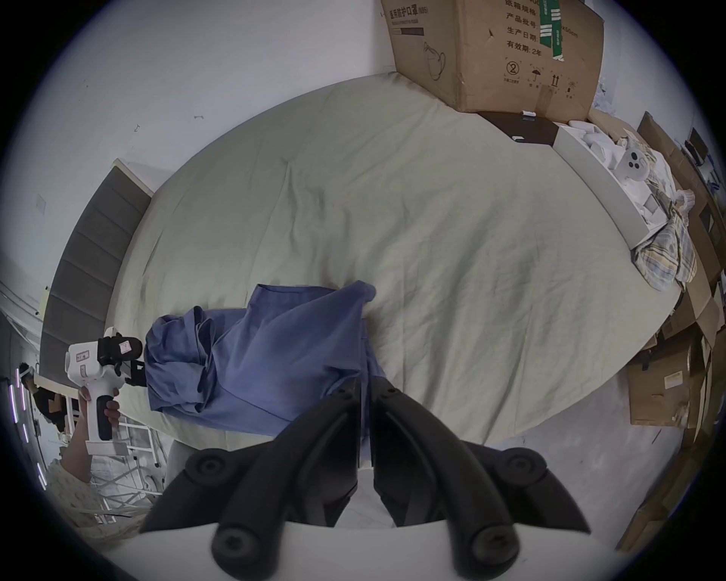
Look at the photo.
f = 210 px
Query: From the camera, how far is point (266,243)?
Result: 30.7cm
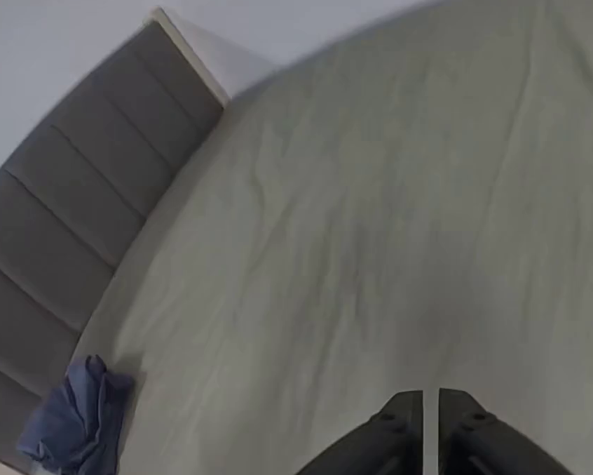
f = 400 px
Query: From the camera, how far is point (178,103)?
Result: 110.8cm
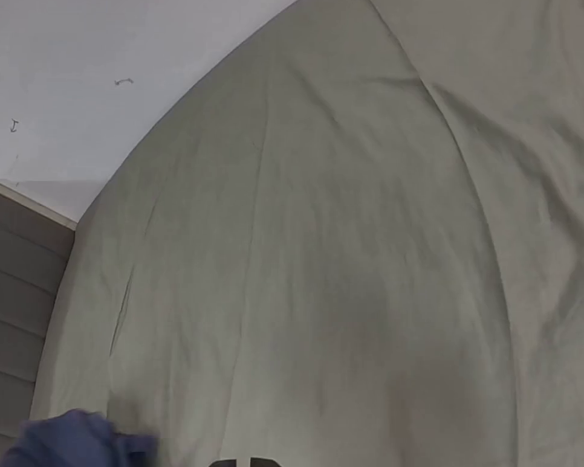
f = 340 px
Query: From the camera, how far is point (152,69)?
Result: 88.9cm
